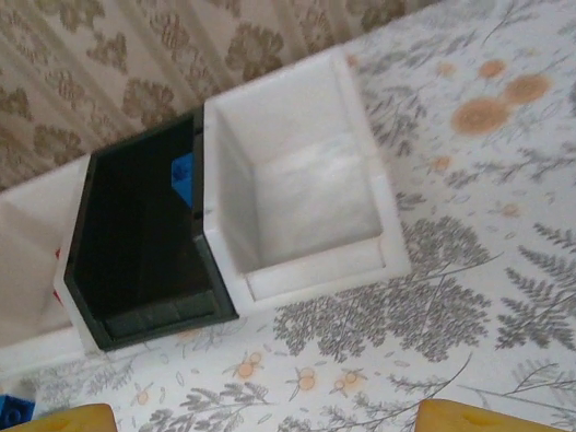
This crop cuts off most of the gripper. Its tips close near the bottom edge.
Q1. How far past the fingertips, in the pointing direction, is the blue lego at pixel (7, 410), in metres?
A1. Close to 0.201 m.

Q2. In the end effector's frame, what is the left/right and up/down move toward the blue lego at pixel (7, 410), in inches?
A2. The alignment correction needed for the blue lego at pixel (7, 410) in the end effector's frame is 8.4 in left and 7.5 in down.

